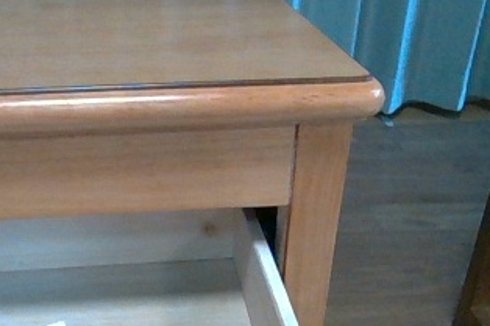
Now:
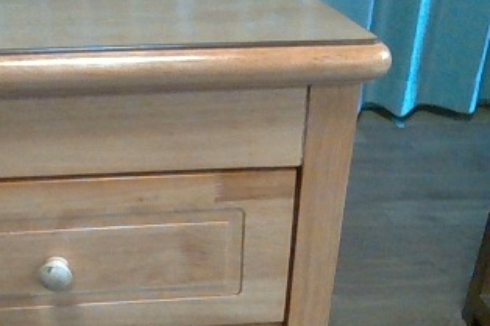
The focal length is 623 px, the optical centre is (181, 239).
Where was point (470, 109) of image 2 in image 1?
[459, 107]
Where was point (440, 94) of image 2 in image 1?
[428, 91]
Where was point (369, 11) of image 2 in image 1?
[356, 10]
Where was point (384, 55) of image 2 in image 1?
[377, 93]
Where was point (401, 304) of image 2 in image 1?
[391, 316]
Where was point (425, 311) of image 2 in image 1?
[415, 322]
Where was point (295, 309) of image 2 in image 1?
out of view
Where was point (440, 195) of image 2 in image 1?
[430, 199]
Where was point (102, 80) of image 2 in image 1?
[77, 122]
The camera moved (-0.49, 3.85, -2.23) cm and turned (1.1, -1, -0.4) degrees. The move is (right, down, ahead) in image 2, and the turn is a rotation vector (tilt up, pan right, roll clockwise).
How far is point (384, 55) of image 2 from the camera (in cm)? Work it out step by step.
Match in image 1: (377, 93)
Lens distortion: small
Without the rotation = (377, 93) rotated by (-1.1, 1, 0.4) degrees = (389, 106)
Shift in y = 106 - 55 = 51 px
Pixels from centre = 106 - 239 = -133 px
Depth = (focal length * move down - pixels from centre * move ahead) / shift = (623 * 3.85 - (-133) * (-2.23)) / 51 = (2398.55 - 296.59) / 51 = 2101.96 / 51 = 41.2 cm
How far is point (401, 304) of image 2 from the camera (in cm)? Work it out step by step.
Match in image 1: (391, 316)
Lens distortion: small
Without the rotation = (391, 316) rotated by (-1.1, 1, 0.4) degrees = (403, 330)
Shift in y = 330 - 304 = 26 px
Pixels from centre = 330 - 239 = 91 px
Depth = (focal length * move down - pixels from centre * move ahead) / shift = (623 * 3.85 - 91 * (-2.23)) / 26 = (2398.55 - (-202.93)) / 26 = 2601.48 / 26 = 100.1 cm
